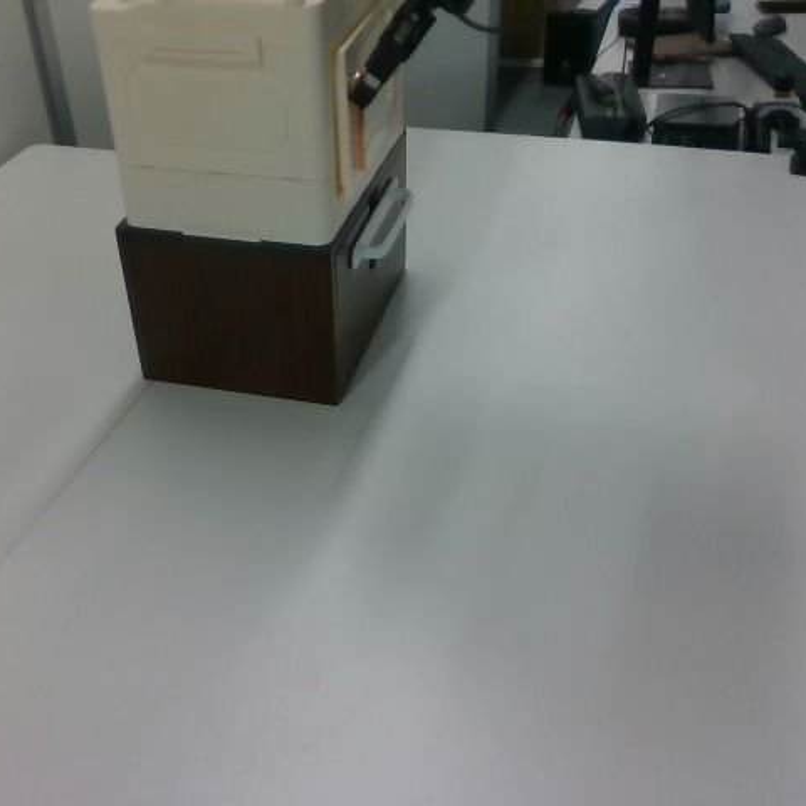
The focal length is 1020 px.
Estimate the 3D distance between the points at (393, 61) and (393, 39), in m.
0.025
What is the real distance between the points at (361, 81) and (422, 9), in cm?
9.8
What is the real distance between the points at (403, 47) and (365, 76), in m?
0.075
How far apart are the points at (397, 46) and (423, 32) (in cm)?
4.5
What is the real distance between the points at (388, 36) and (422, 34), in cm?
5.0
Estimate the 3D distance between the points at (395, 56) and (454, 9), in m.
0.068
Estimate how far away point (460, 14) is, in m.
0.965
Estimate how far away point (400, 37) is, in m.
0.947
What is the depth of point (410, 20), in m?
0.956
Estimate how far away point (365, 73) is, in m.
1.023
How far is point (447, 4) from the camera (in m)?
0.947
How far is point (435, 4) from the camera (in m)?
0.947
